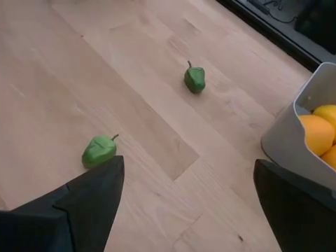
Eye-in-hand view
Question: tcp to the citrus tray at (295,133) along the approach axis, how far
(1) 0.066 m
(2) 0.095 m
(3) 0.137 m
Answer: (3)

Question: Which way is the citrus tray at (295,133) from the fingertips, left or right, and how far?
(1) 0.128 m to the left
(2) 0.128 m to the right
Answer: (2)

